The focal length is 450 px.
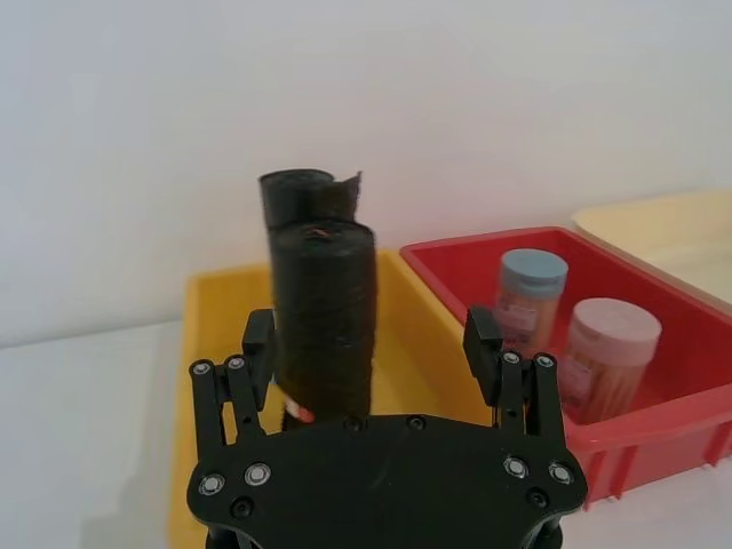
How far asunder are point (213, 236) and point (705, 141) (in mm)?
602

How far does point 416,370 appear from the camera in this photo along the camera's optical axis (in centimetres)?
36.5

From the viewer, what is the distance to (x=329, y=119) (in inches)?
16.10

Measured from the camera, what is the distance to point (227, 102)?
1.243 ft

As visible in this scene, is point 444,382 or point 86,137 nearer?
point 444,382

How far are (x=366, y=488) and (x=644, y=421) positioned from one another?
19.4 centimetres

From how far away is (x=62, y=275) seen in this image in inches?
15.99

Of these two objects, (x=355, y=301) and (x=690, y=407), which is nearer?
(x=355, y=301)

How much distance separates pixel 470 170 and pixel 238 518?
43.8 centimetres

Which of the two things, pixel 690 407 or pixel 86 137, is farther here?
pixel 86 137

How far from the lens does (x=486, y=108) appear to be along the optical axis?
44.9 cm

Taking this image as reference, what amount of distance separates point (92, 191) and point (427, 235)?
0.322 metres

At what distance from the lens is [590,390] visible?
0.947 feet

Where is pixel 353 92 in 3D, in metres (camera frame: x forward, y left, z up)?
(0.404, 0.011, 0.169)

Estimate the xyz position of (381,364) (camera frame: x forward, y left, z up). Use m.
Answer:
(0.374, -0.012, -0.070)

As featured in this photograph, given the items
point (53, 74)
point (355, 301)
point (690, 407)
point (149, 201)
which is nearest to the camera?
point (355, 301)

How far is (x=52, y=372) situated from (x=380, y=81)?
378 millimetres

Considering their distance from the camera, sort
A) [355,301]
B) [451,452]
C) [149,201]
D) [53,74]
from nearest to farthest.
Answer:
[451,452]
[355,301]
[53,74]
[149,201]

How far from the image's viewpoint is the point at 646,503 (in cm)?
26.1

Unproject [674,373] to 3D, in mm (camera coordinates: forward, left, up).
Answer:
(341, -235, -71)

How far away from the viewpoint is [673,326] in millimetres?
339

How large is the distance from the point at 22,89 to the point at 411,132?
1.046 feet

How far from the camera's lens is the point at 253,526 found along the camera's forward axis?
8.9 cm
